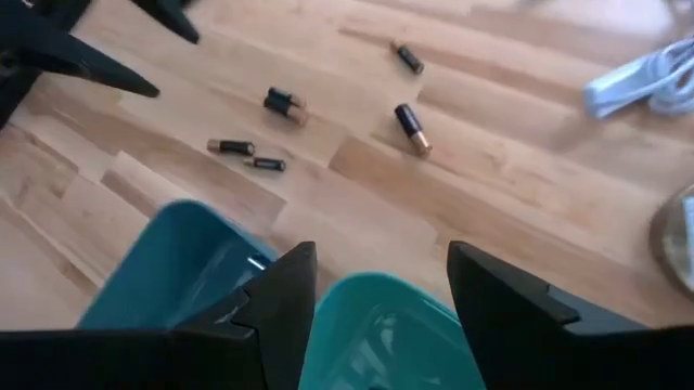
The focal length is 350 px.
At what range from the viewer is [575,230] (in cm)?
26.0

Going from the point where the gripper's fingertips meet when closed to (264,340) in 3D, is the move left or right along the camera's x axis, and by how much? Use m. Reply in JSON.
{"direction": "left", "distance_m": 0.026}

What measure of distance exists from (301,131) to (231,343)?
314mm

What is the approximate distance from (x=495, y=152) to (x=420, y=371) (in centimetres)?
18.3

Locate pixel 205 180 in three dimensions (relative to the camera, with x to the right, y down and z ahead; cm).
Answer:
(-15.4, -1.6, 36.5)

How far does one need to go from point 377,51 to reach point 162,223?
252 millimetres

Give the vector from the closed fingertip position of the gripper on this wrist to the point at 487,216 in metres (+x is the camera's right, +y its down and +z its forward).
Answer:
(0.096, -0.002, 0.171)

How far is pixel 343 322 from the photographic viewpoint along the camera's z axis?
254mm

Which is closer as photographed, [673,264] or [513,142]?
[673,264]

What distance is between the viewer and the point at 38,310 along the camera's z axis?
37.8 centimetres

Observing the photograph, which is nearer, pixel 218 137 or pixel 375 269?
pixel 375 269

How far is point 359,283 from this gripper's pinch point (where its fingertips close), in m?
0.12

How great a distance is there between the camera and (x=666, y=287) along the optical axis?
0.24 metres

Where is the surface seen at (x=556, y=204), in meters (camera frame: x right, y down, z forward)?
(0.156, 0.006, 0.268)

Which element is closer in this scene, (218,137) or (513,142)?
(513,142)

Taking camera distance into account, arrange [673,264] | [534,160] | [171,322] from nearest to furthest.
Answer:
[673,264], [534,160], [171,322]

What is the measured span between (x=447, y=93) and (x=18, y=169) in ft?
1.76

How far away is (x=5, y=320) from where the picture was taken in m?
0.39

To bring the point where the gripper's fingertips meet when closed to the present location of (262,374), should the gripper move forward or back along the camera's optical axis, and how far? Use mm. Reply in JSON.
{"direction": "back", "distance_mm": 48}

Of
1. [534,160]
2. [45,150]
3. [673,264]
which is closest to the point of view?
[673,264]

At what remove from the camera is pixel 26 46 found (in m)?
0.17

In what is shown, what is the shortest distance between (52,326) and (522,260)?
1.525ft

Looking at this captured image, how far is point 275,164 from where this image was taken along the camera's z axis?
0.34 meters

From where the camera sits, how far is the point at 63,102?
46.3 centimetres

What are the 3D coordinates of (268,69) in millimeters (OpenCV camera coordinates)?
(-93, -137, 382)

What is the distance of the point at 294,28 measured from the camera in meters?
0.39

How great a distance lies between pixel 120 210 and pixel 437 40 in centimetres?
37.8
